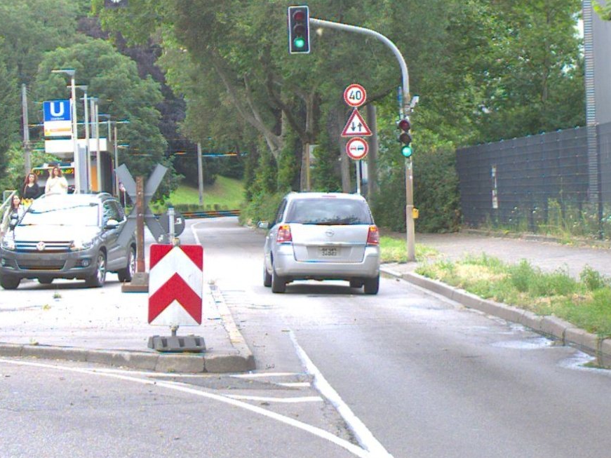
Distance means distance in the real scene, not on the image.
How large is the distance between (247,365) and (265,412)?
391cm

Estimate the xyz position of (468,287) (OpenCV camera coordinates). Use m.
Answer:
(2.55, 0.92, 37.93)

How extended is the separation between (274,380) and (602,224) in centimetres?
3324

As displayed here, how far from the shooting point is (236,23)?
258 feet

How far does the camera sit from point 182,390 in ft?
63.0

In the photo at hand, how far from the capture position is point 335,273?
37666 millimetres

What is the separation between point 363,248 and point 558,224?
23.3 m

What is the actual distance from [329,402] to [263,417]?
1444mm

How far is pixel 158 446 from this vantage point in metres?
14.9

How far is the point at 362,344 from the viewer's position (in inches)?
1014

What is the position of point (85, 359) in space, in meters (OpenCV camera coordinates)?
(-2.04, 1.20, 22.30)

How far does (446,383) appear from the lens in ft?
67.3

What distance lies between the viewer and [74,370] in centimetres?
2121

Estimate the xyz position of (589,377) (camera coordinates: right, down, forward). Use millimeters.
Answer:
(2519, 1310, 21470)

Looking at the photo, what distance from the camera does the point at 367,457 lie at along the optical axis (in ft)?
47.1

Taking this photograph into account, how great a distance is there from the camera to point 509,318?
3175 cm

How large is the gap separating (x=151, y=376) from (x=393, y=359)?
127 inches
